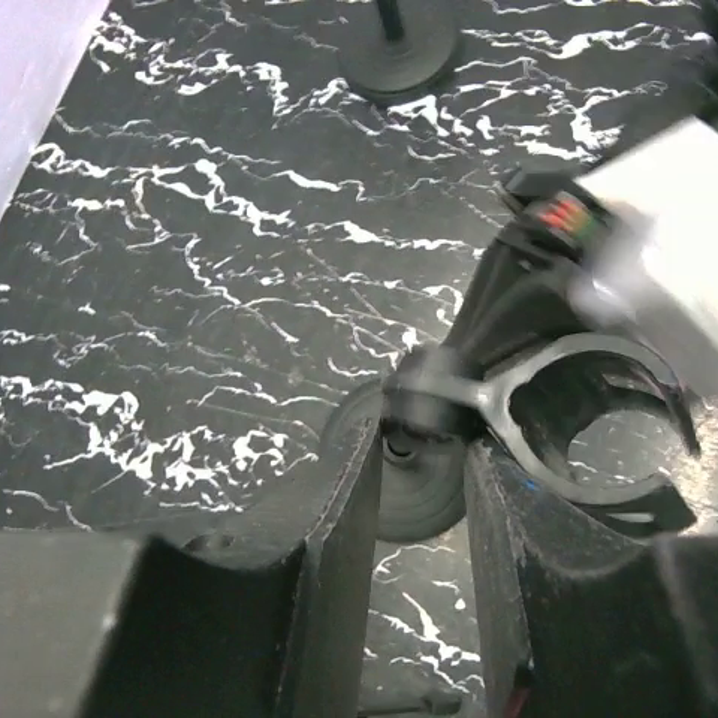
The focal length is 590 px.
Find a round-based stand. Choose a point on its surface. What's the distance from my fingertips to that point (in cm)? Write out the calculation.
Where the fingertips would meet: pixel (419, 435), depth: about 14.9 cm
Round-based stand: pixel (400, 56), depth: about 49.6 cm
Ahead = object depth - fingertip depth = 49.6 - 14.9 = 34.7 cm
Right of the fingertips: about -2.1 cm
Down from the fingertips: about -28.0 cm
Distance = sqrt(ahead^2 + right^2 + down^2) = sqrt(34.7^2 + (-2.1)^2 + (-28.0)^2) = 44.6 cm
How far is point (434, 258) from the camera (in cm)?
46.0
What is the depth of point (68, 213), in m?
0.532
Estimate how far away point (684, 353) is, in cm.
14.1
